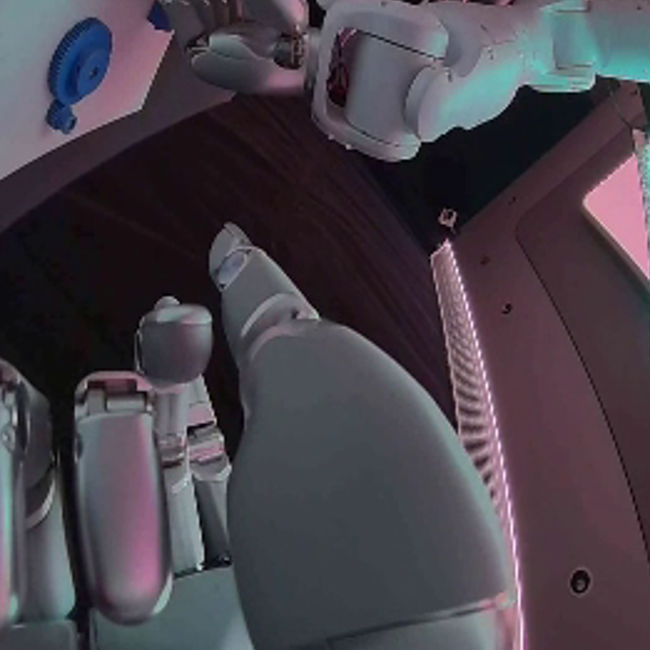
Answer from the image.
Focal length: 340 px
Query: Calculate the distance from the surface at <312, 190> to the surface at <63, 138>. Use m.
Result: 1.66 m
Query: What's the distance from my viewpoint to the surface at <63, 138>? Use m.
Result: 0.23 m
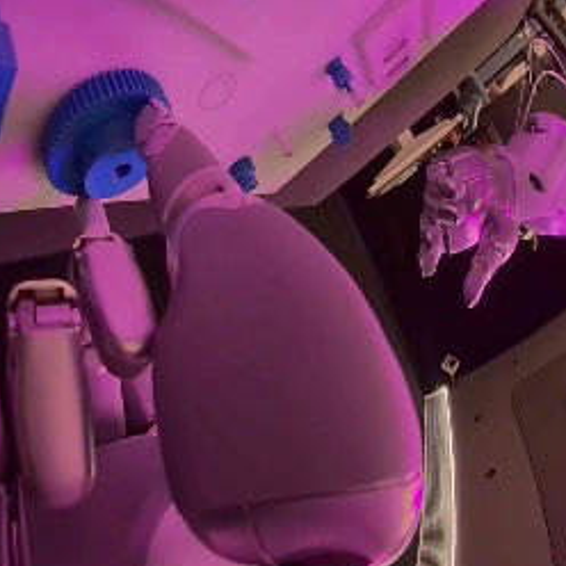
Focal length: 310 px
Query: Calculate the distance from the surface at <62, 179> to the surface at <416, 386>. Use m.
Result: 3.02 m
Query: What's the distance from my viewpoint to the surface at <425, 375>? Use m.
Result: 2.77 m
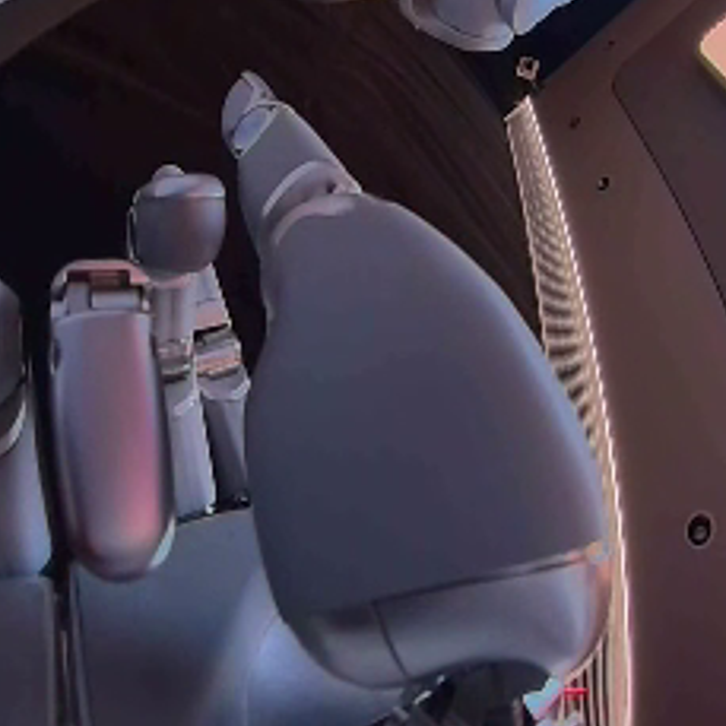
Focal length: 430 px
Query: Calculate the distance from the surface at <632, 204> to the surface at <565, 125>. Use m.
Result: 0.80 m
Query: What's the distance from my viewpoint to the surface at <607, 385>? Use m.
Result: 1.56 m
